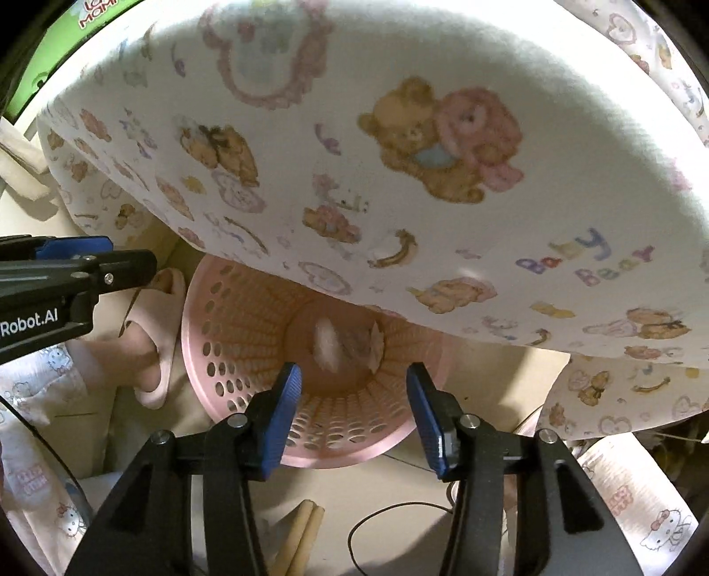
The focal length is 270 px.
With the pink perforated basket at (231, 355) set to zero depth, pixel (259, 309) sits at 66 mm.
The range from the camera to the bear-print mattress at (399, 155) is 53 mm.
The camera is separated from pixel (412, 311) by 148 mm.
The bear-print mattress at (399, 155) and pixel (181, 261) sit about 545 mm from each other.
